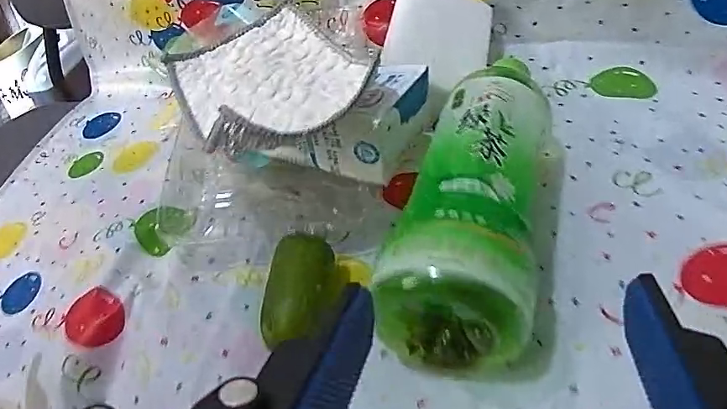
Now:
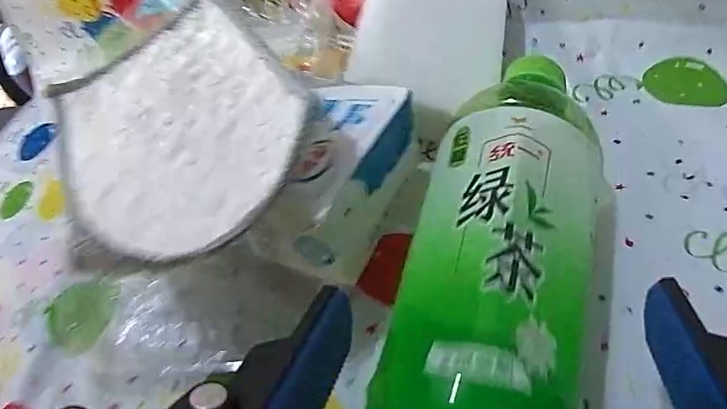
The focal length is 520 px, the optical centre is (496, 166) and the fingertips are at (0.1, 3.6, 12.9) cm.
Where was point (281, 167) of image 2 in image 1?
[350, 99]
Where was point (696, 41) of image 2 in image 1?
[631, 55]
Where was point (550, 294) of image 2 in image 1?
[512, 166]
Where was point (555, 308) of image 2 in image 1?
[515, 175]
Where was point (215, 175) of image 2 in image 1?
[305, 103]
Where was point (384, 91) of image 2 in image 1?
[410, 67]
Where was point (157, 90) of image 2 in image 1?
[253, 61]
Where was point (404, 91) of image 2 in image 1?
[423, 66]
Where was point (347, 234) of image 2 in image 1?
[387, 143]
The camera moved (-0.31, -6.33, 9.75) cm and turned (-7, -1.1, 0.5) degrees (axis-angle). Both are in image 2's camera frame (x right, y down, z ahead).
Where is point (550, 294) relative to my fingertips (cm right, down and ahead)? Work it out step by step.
Same point in image 1: (512, 166)
Lens distortion: small
Without the rotation = (512, 166) rotated by (7, 1.1, -0.5) degrees = (522, 102)
Shift in y = 102 - 294 = -192 px
Pixels from centre = 102 - 166 = -64 px
Depth = (focal length * move down - pixels from centre * move ahead) / shift = (520 * (-6.33) - (-64) * 9.75) / (-192) = (-3291.6 - (-624)) / (-192) = -2667.6 / (-192) = 13.9 cm
Right of the camera = (x - centre x) * depth / focal length = (550 - 496) * 13.9 / 520 = 1.4 cm
Down from the camera = (y - centre y) * depth / focal length = (294 - 166) * 13.9 / 520 = 3.4 cm
From the fingertips = (right, down, depth) - fingertips = (1.4, 3.4, 13.9) - (0.1, 3.6, 12.9) = (1.3, -0.2, 1.0) cm
If I closed now, would that point be between the fingertips? maybe
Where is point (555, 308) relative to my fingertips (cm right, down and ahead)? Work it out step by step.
Same point in image 1: (515, 175)
Lens distortion: small
Without the rotation = (515, 175) rotated by (7, 1.1, -0.5) degrees = (525, 111)
Shift in y = 111 - 308 = -197 px
Pixels from centre = 111 - 166 = -55 px
Depth = (focal length * move down - pixels from centre * move ahead) / shift = (520 * (-6.33) - (-55) * 9.75) / (-197) = (-3291.6 - (-536.25)) / (-197) = -2755.35 / (-197) = 14.0 cm
Right of the camera ~ 1.6 cm
Down from the camera ~ 4.0 cm
From the fingertips = (right, down, depth) - fingertips = (1.6, 4.0, 14.0) - (0.1, 3.6, 12.9) = (1.5, 0.4, 1.1) cm
If I closed now, would that point be between the fingertips? maybe
